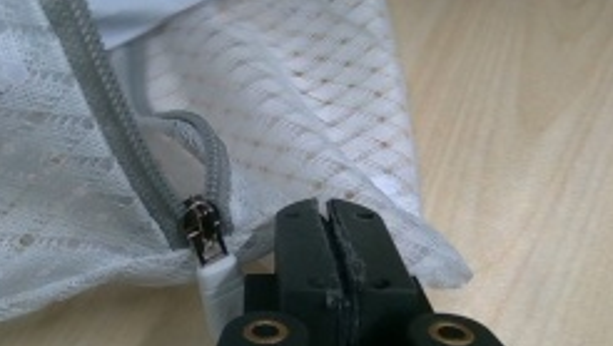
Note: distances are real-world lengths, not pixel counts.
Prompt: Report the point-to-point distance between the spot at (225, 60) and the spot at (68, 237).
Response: 0.058 m

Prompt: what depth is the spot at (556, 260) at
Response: 0.139 m

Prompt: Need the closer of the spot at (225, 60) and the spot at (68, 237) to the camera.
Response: The spot at (68, 237)

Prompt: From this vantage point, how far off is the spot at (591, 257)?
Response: 0.140 m

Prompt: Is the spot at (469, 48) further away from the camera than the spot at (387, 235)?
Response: Yes

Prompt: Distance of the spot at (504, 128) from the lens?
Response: 0.154 m

